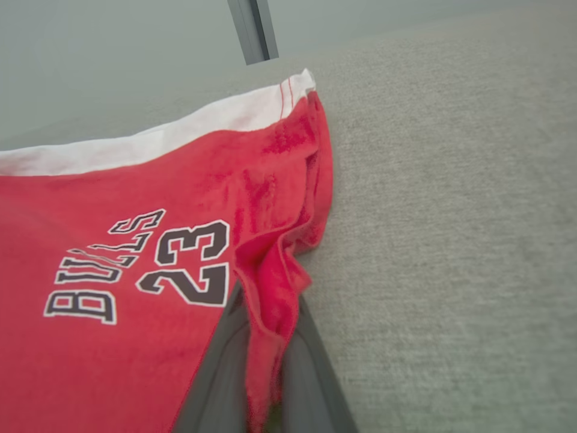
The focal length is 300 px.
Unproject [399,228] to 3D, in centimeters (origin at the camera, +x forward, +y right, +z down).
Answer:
(10.5, 3.7, 0.4)

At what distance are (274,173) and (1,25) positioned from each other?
782 millimetres

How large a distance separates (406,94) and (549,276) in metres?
0.117

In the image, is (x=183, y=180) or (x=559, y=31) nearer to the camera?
(x=183, y=180)

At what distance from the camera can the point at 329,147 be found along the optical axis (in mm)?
132

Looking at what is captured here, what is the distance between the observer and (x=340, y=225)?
11.1 centimetres

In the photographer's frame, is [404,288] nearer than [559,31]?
Yes

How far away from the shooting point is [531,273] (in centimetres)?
8.7

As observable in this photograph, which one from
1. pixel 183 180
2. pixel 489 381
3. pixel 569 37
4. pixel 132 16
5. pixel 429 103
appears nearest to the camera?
pixel 489 381

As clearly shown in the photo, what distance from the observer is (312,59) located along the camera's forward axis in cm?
24.8

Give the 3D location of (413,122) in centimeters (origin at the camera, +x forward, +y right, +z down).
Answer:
(14.7, 5.7, -4.3)

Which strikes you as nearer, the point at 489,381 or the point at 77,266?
the point at 489,381

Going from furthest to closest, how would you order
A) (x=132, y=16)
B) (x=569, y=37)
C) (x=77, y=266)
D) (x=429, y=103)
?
(x=132, y=16) > (x=569, y=37) > (x=429, y=103) > (x=77, y=266)

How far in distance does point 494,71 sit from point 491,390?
0.165 m

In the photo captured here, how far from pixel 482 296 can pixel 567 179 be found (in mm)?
58

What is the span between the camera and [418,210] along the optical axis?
0.109 metres

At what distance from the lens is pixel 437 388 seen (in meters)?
0.072

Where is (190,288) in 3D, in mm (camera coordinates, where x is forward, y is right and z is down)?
(94, -33, 24)

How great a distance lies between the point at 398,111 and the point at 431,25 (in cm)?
15.1

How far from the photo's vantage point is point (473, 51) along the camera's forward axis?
194 millimetres

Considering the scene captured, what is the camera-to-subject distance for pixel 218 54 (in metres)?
0.594

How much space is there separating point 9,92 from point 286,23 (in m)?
0.641

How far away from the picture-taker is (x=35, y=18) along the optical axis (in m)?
0.535
